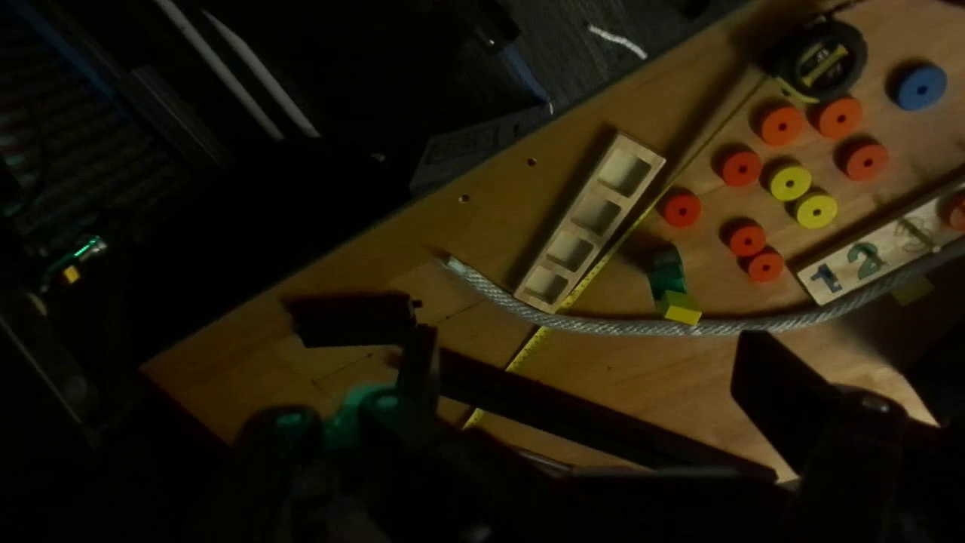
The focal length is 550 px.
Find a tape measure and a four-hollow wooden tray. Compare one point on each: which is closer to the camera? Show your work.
Tape measure: at (822, 62), depth: about 44.9 cm
Four-hollow wooden tray: at (583, 234), depth: about 58.8 cm
Compare the depths: 44.9 < 58.8
Answer: tape measure
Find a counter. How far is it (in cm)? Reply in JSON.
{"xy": [490, 234], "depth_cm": 61.5}
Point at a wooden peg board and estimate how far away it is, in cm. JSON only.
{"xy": [886, 251], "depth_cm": 55.1}
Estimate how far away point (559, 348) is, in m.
0.694
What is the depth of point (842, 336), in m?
0.631
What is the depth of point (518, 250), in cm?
62.2
